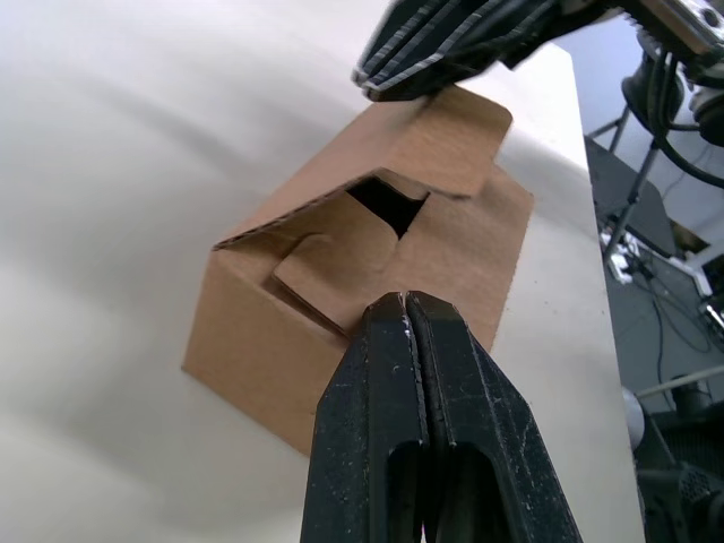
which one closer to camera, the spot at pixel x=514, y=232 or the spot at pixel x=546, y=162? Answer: spot at pixel x=514, y=232
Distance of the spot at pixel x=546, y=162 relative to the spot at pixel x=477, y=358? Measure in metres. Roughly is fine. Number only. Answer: 0.34
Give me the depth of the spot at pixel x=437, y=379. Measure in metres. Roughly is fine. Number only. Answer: 0.06
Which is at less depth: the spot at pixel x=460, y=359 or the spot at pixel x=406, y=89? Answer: spot at pixel x=460, y=359
